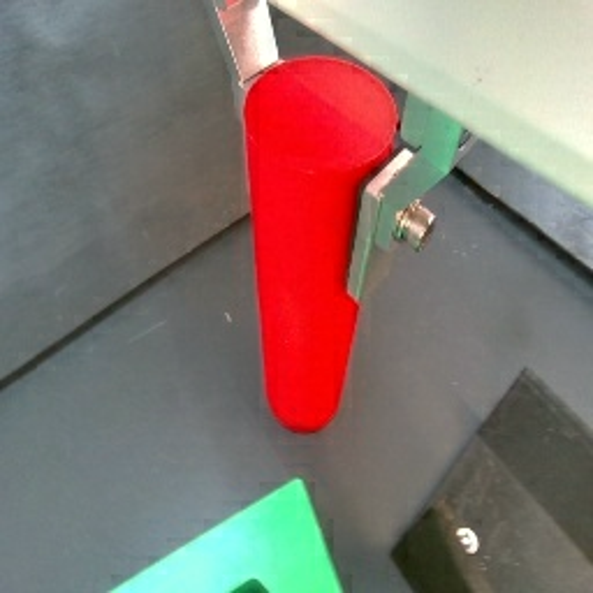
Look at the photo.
Is pixel x=438, y=160 nearer to the point the photo was taken from than pixel x=114, y=357? Format: JSON
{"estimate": true}
nearer the camera? pixel x=19, y=311 or pixel x=552, y=251
Format: JSON
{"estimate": "pixel x=19, y=311"}
Pixel x=434, y=404 is how far from the camera (centimetres)? Format: JSON
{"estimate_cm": 23.2}
Could you tell me how far apart pixel x=434, y=404 and pixel x=438, y=160 really are (centimetres)? Format: JSON
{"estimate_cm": 16.7}
Verify: pixel x=450, y=195 has smaller depth from the camera than pixel x=19, y=112. Format: JSON
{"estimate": false}
Distance between pixel x=19, y=311 and pixel x=552, y=251 please
(in centimetres) Format: JSON
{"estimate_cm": 39.5}
